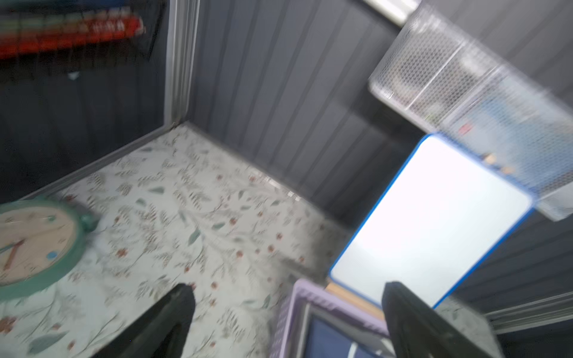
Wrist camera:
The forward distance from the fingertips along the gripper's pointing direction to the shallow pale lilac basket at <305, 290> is 17.0 centimeters.
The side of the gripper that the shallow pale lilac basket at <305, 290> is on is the right.
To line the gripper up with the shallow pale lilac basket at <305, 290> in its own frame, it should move 3.5 centimeters to the right and 23.6 centimeters down.
